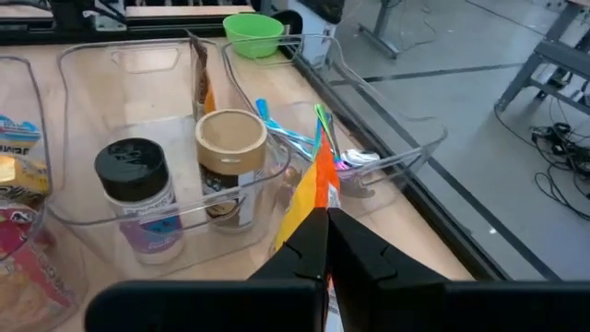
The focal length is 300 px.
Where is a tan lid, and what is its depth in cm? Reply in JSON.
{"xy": [230, 132], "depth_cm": 24.7}
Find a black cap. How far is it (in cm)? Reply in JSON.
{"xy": [130, 161], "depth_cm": 20.4}
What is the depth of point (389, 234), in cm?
33.0
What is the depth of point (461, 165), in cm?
184.9
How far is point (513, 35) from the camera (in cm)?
374.6
